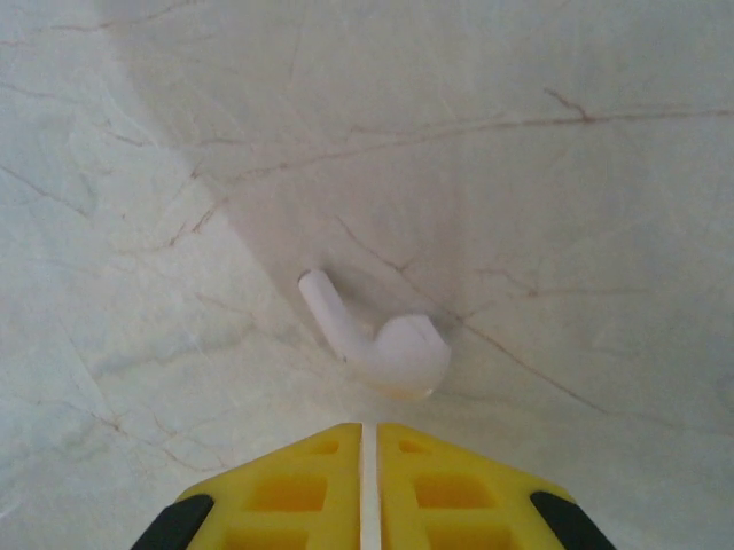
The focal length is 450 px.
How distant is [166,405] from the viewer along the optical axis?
12.6 cm

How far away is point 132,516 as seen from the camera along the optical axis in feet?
0.496

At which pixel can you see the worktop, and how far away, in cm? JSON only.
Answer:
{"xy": [551, 172], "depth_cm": 7.2}

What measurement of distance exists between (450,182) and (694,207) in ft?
0.120

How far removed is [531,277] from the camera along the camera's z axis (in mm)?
78

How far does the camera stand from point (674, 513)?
8.2 centimetres

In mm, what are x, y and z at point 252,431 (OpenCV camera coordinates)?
(-28, 40, 116)

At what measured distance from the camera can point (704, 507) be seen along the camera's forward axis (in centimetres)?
7.9

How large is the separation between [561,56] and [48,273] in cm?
13.7

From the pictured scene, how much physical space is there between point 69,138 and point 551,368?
0.392 feet

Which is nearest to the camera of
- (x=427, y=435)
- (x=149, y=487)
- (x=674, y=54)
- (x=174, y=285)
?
(x=674, y=54)

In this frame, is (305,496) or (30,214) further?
(30,214)

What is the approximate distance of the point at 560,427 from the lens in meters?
0.085

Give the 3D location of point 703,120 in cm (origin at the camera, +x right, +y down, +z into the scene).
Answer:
(4.8, -2.2, 6.3)

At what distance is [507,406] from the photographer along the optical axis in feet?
0.286

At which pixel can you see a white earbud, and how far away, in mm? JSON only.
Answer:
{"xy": [384, 344], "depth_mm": 87}

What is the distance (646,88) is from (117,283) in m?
0.121

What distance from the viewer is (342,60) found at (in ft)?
0.257

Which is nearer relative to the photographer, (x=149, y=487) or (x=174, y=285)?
(x=174, y=285)
